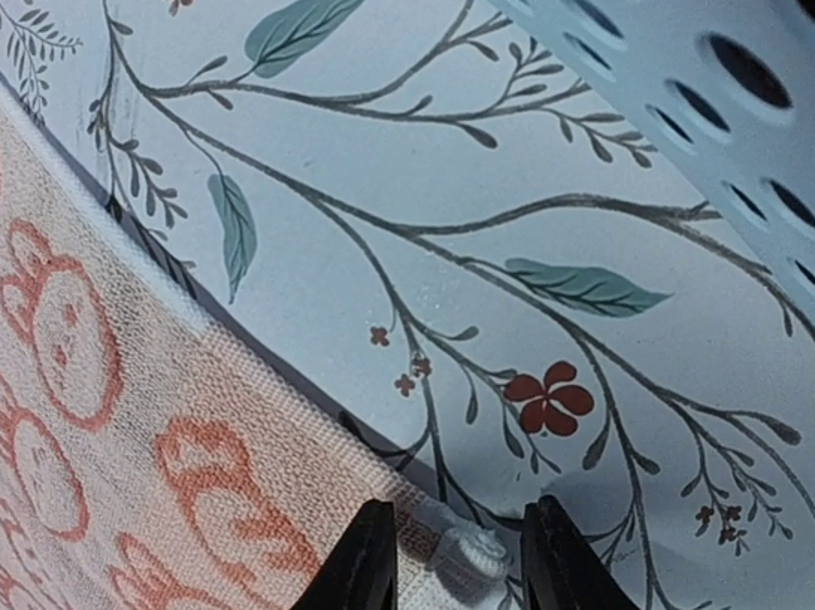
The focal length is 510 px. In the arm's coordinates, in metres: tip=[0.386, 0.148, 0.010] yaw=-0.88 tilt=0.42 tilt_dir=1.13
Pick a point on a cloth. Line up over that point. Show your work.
Cloth: at (155, 482)
Spot straight below the gripper: (459, 516)
Gap right in the image ~ -0.084 m
Gap up in the image ~ -0.007 m (measured in the arm's xy plane; from this camera angle, the point appears above the landing spot)
Image right, in the arm's axes = (cos(yaw), sin(yaw)) = (cos(-0.88), sin(-0.88)) = (0.637, -0.771)
Image up, in the arm's axes = (-sin(yaw), cos(yaw)) = (0.771, 0.637)
Move = gap right * image right + gap up * image up = -0.084 * (0.637, -0.771) + (-0.007) * (0.771, 0.637) = (-0.059, 0.060) m
Target = tip + move = (0.386, 0.148) + (-0.059, 0.060) = (0.327, 0.208) m
Length of the move = sqrt((-0.059)**2 + 0.060**2) = 0.084 m
Lined up already (within 0.02 m)? 0.084 >= 0.02, so no
